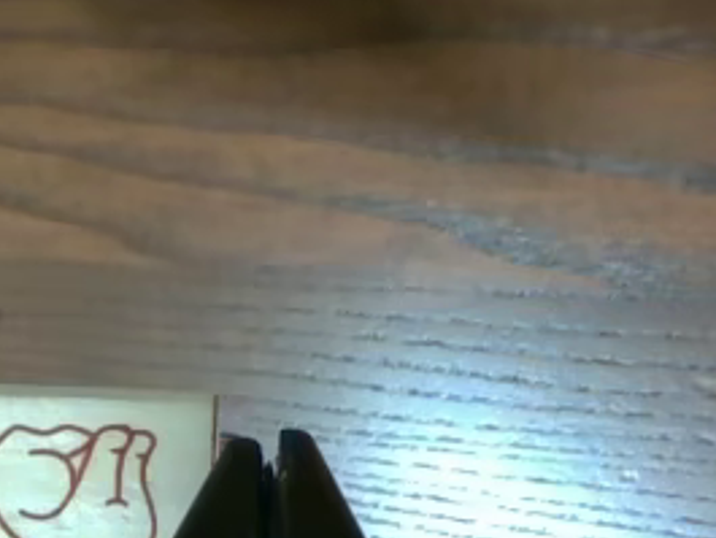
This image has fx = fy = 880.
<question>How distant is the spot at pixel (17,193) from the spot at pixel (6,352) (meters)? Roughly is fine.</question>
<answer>0.05m.</answer>
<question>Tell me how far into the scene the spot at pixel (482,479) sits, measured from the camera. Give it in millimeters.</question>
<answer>201mm.</answer>
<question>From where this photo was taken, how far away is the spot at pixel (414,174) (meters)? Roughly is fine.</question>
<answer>0.19m.</answer>
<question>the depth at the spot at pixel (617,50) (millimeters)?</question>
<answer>174mm.</answer>
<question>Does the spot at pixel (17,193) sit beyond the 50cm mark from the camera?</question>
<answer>No.</answer>
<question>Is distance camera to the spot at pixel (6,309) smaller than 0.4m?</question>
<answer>Yes.</answer>
